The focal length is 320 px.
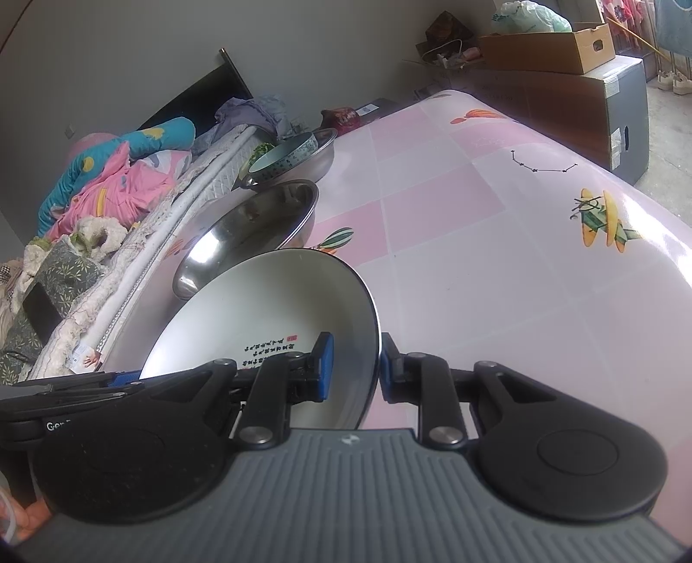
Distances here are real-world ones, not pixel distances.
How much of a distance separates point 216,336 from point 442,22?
6.352 feet

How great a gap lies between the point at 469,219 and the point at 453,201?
0.034m

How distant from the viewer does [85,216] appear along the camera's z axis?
2.443ft

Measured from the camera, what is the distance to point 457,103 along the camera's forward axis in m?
0.489

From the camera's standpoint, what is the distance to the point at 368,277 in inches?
9.82

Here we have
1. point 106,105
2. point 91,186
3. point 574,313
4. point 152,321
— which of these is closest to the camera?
point 574,313

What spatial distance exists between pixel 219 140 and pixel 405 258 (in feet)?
4.784

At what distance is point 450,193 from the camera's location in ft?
0.930

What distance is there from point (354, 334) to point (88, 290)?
616mm

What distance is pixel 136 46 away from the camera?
1438 millimetres

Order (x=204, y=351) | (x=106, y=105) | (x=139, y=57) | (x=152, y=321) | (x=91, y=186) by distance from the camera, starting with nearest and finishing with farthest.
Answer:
1. (x=204, y=351)
2. (x=152, y=321)
3. (x=91, y=186)
4. (x=139, y=57)
5. (x=106, y=105)

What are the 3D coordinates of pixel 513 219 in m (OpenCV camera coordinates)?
(0.123, -0.034, 0.220)

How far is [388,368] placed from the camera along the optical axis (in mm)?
101

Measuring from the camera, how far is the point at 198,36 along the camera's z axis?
1.485 meters

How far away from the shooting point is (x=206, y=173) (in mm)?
1003

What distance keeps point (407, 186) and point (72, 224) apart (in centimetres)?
101.4

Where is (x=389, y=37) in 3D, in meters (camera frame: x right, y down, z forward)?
(0.233, -1.354, 1.570)

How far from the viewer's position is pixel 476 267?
0.205 metres

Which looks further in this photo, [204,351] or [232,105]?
[232,105]

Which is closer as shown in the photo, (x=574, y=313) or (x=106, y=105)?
(x=574, y=313)

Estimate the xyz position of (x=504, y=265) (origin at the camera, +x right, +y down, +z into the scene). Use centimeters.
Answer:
(10.1, 0.0, 19.4)

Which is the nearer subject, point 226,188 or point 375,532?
point 375,532

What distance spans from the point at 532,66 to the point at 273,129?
129.1cm
